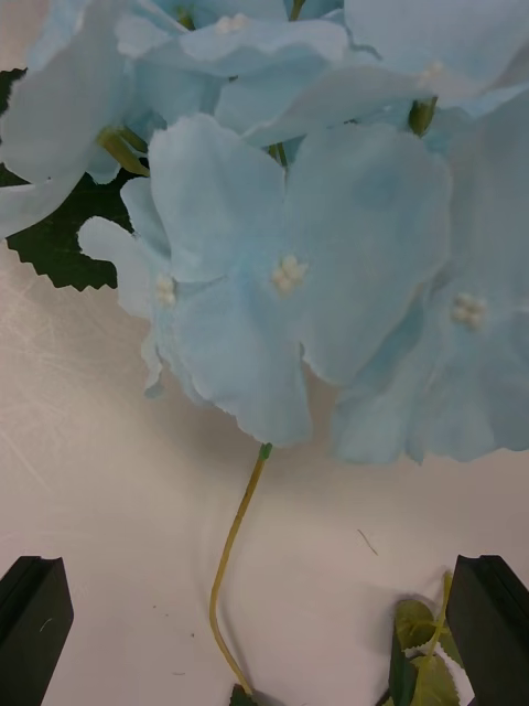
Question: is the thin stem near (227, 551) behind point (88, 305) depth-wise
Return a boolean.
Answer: True

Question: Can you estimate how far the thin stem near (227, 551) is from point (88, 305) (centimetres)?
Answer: They're about 11.6 centimetres apart.

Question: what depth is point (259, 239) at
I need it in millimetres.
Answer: It's 69 millimetres away.

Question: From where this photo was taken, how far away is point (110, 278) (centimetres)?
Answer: It's 11.7 centimetres away.

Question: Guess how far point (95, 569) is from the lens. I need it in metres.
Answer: It's roughly 0.177 metres from the lens.

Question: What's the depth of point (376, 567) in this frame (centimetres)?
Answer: Depth: 19.6 centimetres.

